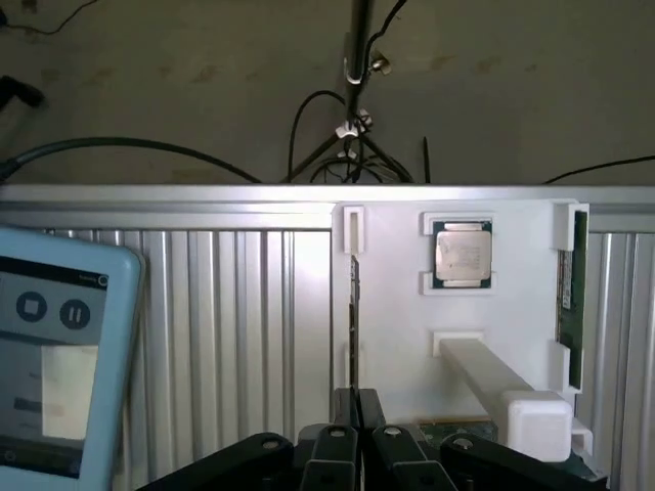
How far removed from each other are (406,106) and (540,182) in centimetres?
44.1

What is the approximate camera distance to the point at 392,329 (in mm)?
327

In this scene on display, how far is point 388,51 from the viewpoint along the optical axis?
1.15m

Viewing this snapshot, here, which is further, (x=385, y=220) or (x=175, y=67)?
(x=175, y=67)

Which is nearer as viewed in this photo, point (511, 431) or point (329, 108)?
point (511, 431)

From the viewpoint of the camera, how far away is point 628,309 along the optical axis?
330mm

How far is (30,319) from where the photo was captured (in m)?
0.31

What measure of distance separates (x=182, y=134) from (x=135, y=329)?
0.98 meters

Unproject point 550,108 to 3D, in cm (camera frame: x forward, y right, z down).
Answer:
(114.3, 64.0, -40.5)

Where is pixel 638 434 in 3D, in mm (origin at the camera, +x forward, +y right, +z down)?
(338, 264, 156)

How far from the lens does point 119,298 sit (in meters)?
0.30

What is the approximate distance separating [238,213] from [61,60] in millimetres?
1220

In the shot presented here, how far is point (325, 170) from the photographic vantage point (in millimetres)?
1104

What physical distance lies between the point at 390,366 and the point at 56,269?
0.27 m

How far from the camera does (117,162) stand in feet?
3.87

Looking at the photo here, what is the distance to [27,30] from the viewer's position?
3.843 ft

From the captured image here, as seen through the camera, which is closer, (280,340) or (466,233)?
(466,233)
